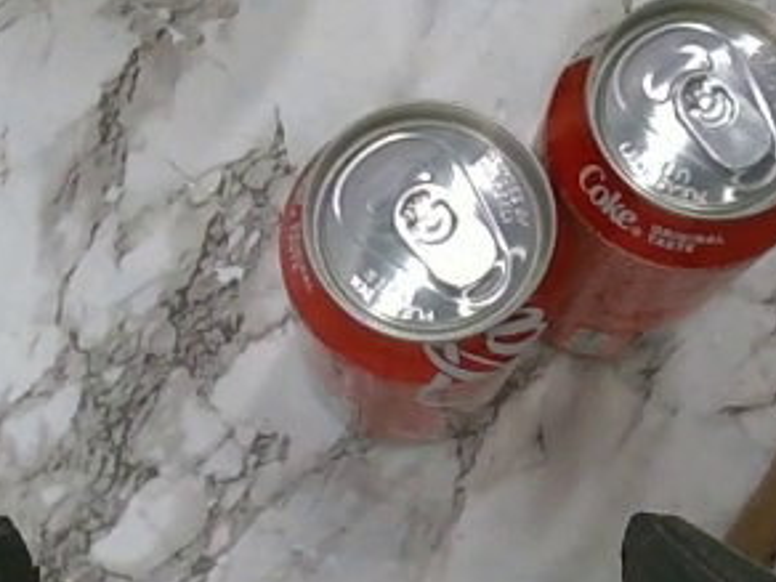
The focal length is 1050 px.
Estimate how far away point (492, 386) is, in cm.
25.2
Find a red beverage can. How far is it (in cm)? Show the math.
Location: (415, 235)
Edges: (283, 272), (546, 272)
Size in pixels = 546 − 283 = 263 px
Real size ≈ 5.7 cm
Distance from the camera = focal length × real size / size in pixels = 1050 × 5.7 / 263 = 22.8 cm
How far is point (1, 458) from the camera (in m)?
0.33
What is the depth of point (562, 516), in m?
0.33
